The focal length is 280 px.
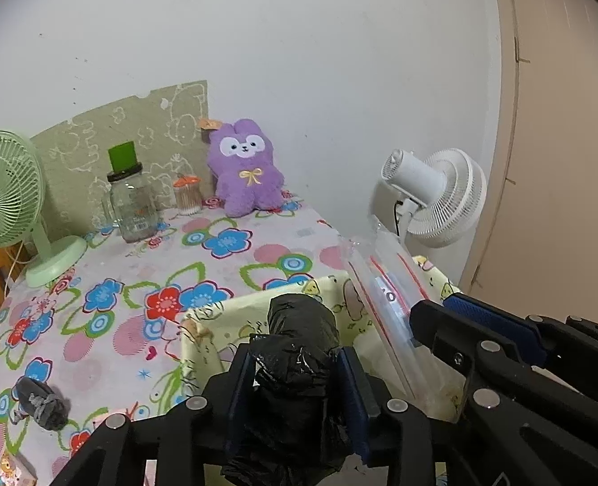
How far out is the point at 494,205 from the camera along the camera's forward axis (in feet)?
3.080

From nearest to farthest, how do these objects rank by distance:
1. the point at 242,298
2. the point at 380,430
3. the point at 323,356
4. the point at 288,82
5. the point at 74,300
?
the point at 380,430
the point at 323,356
the point at 242,298
the point at 74,300
the point at 288,82

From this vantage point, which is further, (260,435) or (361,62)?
(361,62)

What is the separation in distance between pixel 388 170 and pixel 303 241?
369mm

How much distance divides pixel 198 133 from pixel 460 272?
125.7cm

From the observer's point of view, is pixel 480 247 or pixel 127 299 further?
pixel 480 247

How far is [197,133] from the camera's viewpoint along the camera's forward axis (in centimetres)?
55.3

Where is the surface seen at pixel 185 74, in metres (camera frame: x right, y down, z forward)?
(-0.236, -0.373, 0.477)

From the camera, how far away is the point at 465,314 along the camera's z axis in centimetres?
10.5

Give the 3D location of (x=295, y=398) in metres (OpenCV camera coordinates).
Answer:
(-0.001, 0.057, 0.089)

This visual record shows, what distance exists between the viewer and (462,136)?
840 millimetres

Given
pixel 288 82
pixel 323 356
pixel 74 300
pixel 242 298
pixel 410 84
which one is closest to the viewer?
pixel 323 356

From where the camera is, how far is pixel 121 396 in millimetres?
197

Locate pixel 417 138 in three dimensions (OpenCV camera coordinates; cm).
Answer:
(37.2, -34.3, 77.7)

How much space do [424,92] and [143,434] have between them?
37.23 inches

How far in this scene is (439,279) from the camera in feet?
0.638

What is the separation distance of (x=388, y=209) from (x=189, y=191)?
2.030 feet

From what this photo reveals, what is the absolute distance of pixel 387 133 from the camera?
734 millimetres

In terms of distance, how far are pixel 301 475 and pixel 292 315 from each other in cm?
7.0

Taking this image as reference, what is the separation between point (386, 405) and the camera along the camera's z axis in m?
0.069

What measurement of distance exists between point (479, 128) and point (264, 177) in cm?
90.8

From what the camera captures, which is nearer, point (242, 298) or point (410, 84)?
point (242, 298)

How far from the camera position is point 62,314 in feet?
0.957
